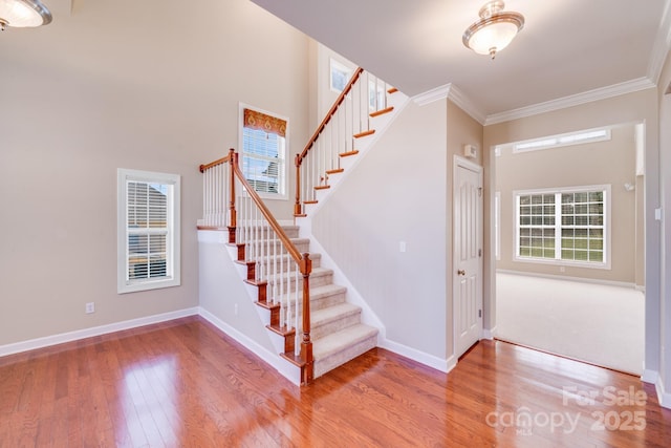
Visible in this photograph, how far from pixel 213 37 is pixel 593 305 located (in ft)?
25.3

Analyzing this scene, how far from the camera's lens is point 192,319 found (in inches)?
166

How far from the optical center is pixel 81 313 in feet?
11.5

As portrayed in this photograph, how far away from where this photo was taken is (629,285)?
20.4 ft

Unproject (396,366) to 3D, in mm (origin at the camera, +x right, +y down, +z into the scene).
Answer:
(619, 1439, 2918)

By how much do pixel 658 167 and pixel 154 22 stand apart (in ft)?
19.6

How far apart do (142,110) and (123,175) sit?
932 millimetres

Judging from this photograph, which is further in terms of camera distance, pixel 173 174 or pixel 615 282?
pixel 615 282

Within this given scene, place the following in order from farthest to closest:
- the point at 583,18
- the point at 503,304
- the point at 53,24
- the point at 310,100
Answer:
the point at 310,100, the point at 503,304, the point at 53,24, the point at 583,18

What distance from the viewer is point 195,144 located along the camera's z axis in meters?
4.39

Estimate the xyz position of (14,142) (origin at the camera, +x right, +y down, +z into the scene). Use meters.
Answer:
(-3.45, -0.88, 3.10)

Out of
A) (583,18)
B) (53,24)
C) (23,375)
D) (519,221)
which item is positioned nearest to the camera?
(583,18)

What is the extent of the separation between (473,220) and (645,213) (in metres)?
1.41

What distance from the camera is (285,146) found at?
5578 millimetres

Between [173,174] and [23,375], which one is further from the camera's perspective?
[173,174]

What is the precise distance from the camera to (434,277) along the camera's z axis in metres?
2.90

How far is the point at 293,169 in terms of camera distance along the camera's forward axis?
18.6 ft

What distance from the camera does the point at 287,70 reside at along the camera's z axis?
5.59m

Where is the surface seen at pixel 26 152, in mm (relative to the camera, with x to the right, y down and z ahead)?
(-3380, -780, 3164)

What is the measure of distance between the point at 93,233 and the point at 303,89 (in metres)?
4.34

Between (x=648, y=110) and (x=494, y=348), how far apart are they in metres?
2.77

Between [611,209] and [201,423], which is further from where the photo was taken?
[611,209]

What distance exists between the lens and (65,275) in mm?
3404
